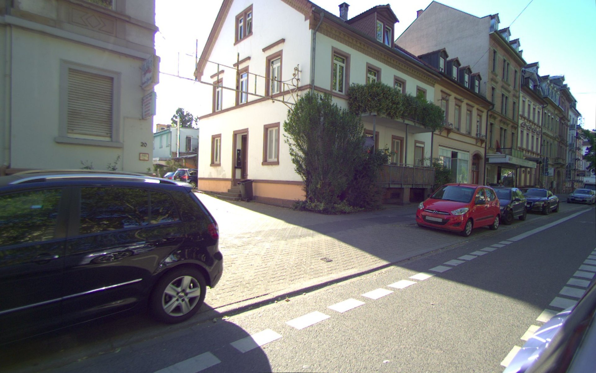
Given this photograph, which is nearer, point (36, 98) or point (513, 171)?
point (36, 98)

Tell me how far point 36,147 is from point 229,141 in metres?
11.5

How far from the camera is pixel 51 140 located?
25.0 ft

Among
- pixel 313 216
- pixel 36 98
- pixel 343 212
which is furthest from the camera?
pixel 343 212

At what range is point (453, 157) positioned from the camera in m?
23.2

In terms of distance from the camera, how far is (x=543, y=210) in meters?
16.8

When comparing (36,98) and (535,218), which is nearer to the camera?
(36,98)

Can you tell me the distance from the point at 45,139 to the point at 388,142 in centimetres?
1516

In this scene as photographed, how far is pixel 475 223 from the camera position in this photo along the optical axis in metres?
9.24

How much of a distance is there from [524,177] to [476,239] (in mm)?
35125

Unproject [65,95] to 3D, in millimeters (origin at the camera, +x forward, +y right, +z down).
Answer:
(7751, -5755, -2118)

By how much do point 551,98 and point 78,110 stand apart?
5442 centimetres

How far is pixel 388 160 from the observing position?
46.5 feet

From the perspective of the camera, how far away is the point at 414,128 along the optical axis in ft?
59.2

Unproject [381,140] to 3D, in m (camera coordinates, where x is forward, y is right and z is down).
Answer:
(16.97, 4.79, -2.23)

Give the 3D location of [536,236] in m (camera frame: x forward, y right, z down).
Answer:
(9.45, 7.45, 1.57)

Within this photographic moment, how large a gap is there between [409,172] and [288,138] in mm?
7053

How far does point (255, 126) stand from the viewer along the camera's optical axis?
1653 cm

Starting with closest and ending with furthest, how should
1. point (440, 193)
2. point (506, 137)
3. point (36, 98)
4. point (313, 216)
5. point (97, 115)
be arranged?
point (36, 98) < point (97, 115) < point (440, 193) < point (313, 216) < point (506, 137)

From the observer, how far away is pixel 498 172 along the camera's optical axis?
3004 cm

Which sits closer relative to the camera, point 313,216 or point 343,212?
point 313,216

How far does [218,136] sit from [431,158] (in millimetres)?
13146

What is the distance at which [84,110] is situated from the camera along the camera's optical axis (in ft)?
26.7
